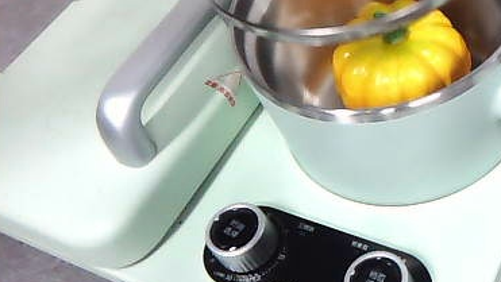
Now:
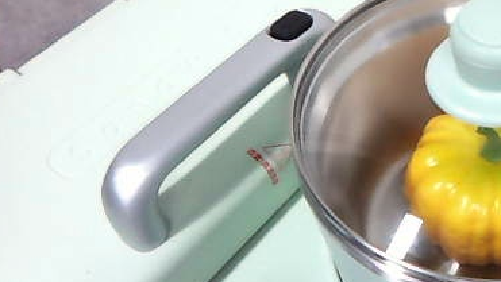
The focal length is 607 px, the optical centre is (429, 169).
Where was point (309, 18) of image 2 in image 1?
out of view
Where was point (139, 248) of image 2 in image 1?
[136, 165]
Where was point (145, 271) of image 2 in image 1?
[144, 181]
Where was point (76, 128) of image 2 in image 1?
[64, 98]
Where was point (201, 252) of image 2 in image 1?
[186, 164]
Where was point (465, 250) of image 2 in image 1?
hidden
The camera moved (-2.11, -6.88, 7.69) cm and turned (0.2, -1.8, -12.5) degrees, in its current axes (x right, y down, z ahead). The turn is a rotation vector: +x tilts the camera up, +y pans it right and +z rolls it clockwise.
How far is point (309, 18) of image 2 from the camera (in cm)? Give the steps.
Same point in image 1: out of view, so can't triangulate
Estimated depth ≈ 29.8 cm
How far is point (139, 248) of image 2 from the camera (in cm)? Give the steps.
Same point in image 1: (136, 165)
Lens distortion: small
Corrected for the turn = (136, 165) rotated by (-0.2, 1.8, 12.5) degrees = (167, 107)
Parallax in y = 107 - 248 = -141 px
Pixels from centre = 107 - 169 = -62 px
Depth = (focal length * move down - pixels from centre * move ahead) / parallax = (607 * (-6.88) - (-62) * 7.69) / (-141) = (-4176.16 - (-476.78)) / (-141) = -3699.38 / (-141) = 26.2 cm
